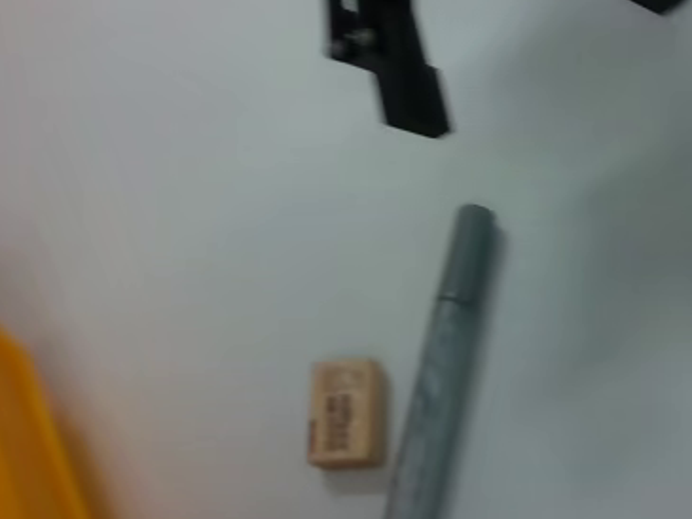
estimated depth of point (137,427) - 0.40 meters
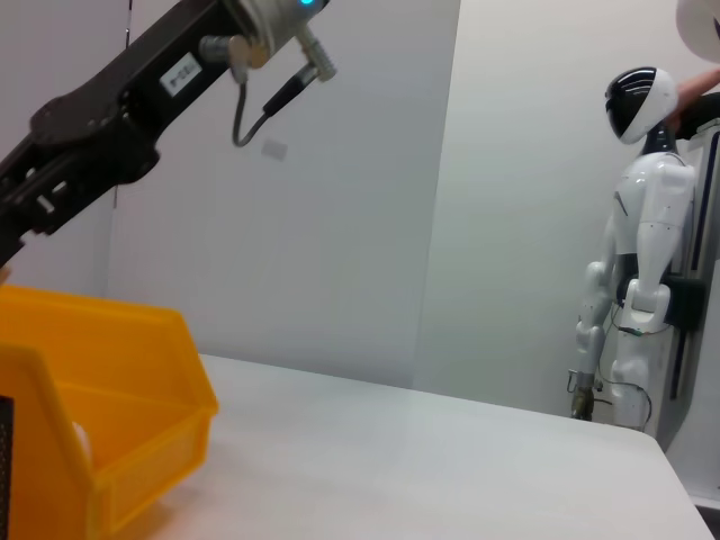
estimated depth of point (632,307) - 1.72 meters
